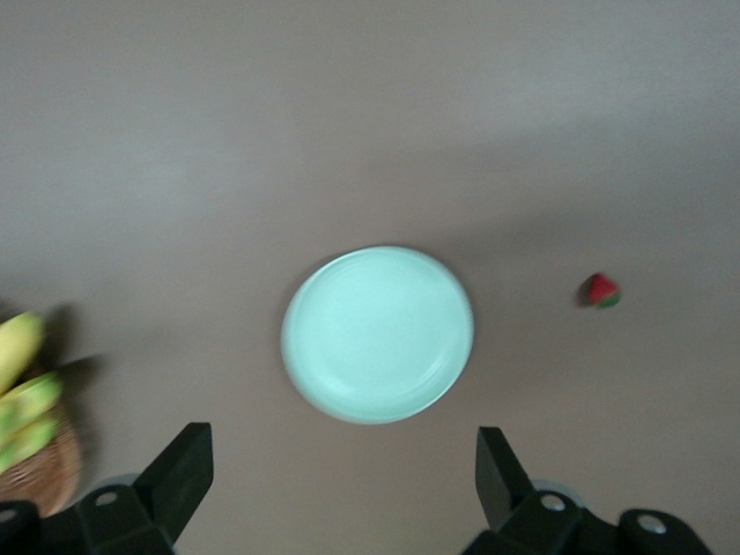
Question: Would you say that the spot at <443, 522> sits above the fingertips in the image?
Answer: no

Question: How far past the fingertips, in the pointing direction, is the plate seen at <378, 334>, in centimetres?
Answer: 33.5

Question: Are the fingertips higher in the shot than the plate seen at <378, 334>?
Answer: no

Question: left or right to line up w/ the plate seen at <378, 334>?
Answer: right

